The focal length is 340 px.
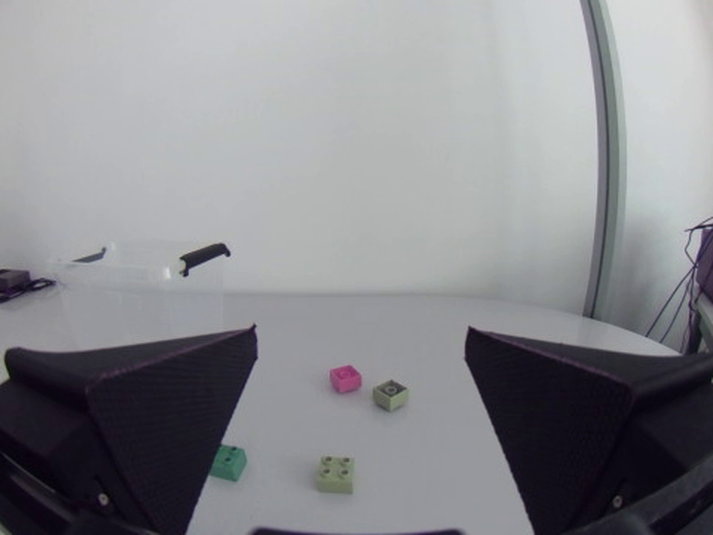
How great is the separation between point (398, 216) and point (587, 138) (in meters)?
0.60

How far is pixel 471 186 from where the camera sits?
2.522 feet

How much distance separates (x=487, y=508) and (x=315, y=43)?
0.89 metres

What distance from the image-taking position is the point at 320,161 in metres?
0.75

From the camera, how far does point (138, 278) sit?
1.067ft

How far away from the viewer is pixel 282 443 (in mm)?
320

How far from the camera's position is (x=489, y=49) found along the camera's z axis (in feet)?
2.23

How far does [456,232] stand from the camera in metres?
0.80

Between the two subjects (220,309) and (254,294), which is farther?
(254,294)

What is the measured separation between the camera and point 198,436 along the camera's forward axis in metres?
0.07

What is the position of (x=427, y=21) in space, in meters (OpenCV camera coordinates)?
(0.172, -0.606, 0.661)

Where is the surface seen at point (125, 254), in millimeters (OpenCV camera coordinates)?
(-427, -18, 519)

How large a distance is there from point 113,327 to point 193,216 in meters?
0.45

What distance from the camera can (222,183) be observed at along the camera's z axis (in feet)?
2.46

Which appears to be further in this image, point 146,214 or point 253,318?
point 146,214

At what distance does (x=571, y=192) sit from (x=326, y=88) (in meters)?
0.70

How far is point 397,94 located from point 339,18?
247 millimetres

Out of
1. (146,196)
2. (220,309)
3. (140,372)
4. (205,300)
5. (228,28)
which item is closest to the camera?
(140,372)

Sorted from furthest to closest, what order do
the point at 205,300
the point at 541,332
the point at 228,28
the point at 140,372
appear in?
the point at 228,28
the point at 541,332
the point at 205,300
the point at 140,372

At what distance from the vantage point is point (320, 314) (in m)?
0.69

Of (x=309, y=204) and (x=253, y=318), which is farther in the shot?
(x=309, y=204)

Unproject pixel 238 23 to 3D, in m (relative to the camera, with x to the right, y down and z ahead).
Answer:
(-0.303, -0.607, 0.647)

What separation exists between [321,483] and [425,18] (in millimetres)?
924
